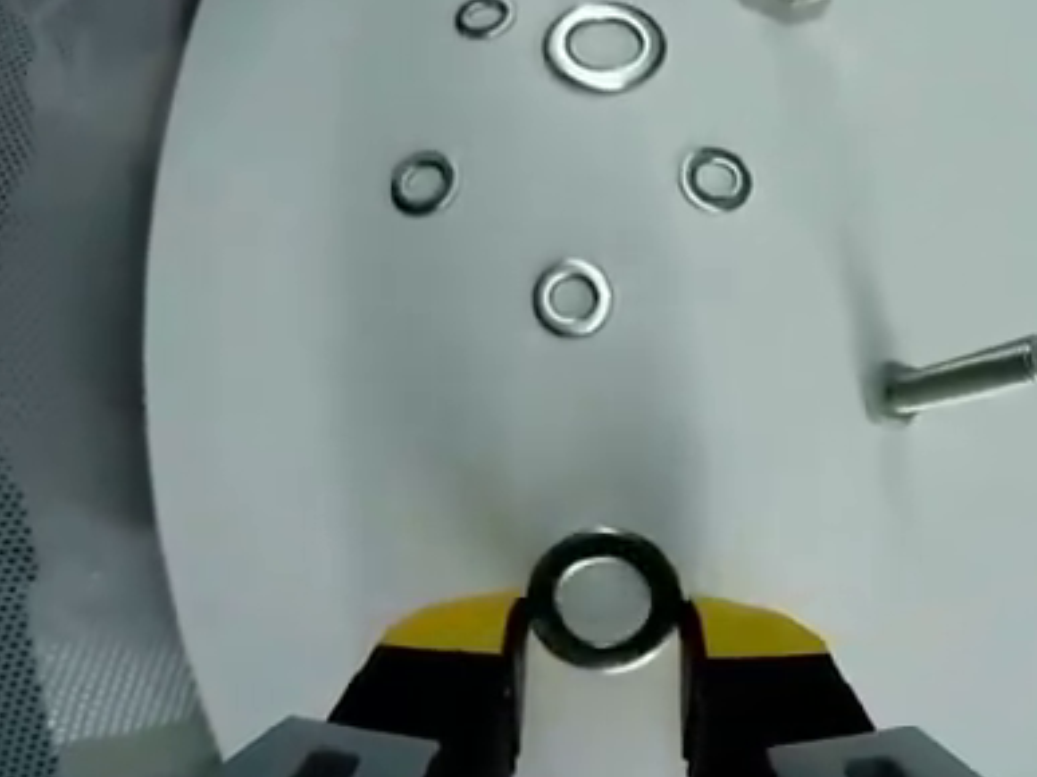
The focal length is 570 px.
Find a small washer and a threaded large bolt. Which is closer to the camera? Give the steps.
Small washer: pixel (572, 271), depth ≈ 14.1 cm
Threaded large bolt: pixel (1030, 360), depth ≈ 7.6 cm
Depths: 7.6 < 14.1
Answer: threaded large bolt
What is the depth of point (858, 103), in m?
0.147
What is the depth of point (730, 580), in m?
0.127
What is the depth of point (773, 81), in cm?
14.9
